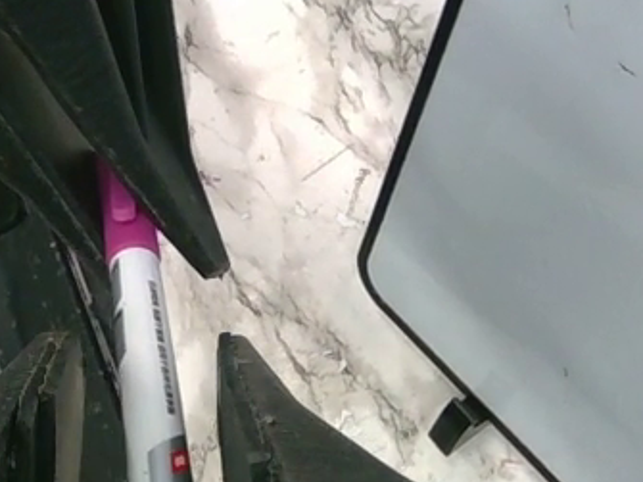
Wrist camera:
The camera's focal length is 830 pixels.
| pixel 559,183 distance from lens | 28.0cm |
| more distant of pixel 202,212 / pixel 354,187 | Pixel 354,187 |
| deeper object, pixel 181,187 vs pixel 588,369 | Pixel 588,369 |
| which farther pixel 446,275 vs pixel 37,262 | Pixel 37,262 |
| measured distance pixel 181,187 to pixel 559,183 | 14.5cm |
